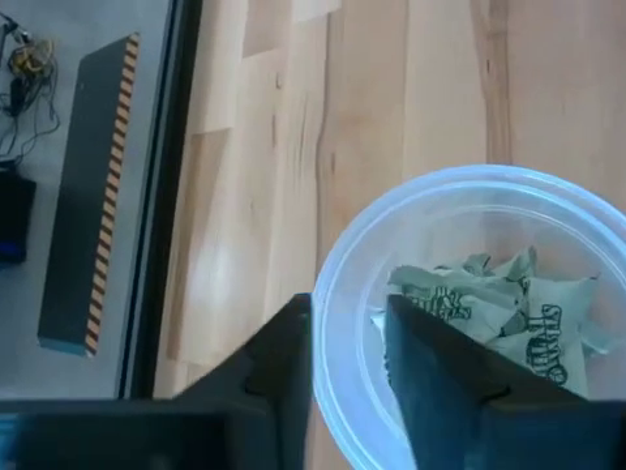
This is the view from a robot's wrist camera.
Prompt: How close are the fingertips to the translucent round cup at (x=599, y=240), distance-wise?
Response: 0.070 m

